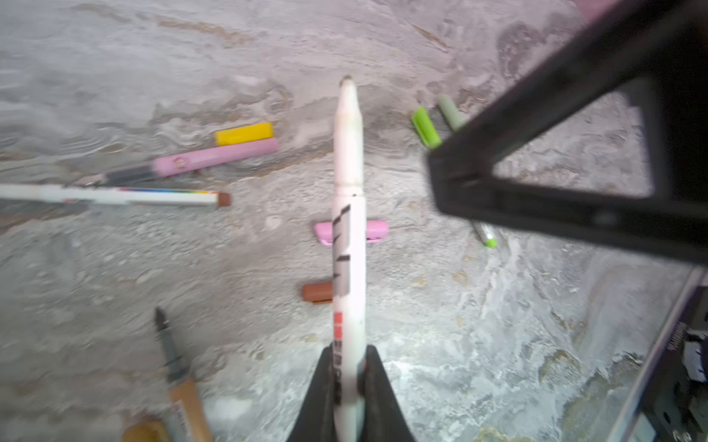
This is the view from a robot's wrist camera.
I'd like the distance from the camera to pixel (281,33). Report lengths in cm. That's 22.8 centimetres.
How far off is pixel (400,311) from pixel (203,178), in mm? Estimated: 177 millimetres.
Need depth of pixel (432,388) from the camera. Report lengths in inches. About 7.6 inches from the camera.
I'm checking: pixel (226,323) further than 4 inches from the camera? Yes
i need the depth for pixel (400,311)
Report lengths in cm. Depth: 19.9 centimetres.
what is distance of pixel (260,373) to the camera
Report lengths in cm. Somewhere near 16.2 centimetres.
